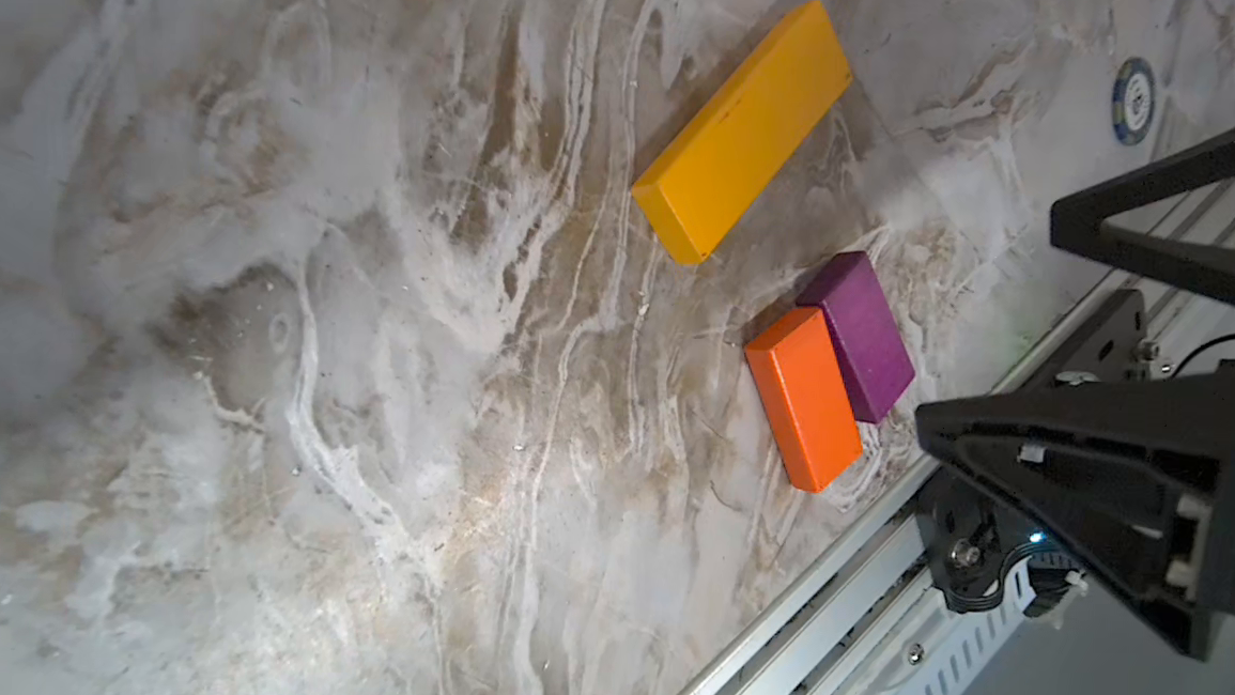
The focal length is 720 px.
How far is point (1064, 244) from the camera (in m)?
0.242
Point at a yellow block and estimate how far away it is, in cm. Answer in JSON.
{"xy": [704, 181], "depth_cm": 22.7}
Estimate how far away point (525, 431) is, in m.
0.225
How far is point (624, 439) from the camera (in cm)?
24.4
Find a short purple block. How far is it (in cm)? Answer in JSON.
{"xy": [846, 293], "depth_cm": 27.0}
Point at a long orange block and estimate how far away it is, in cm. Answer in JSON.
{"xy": [789, 355], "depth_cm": 26.0}
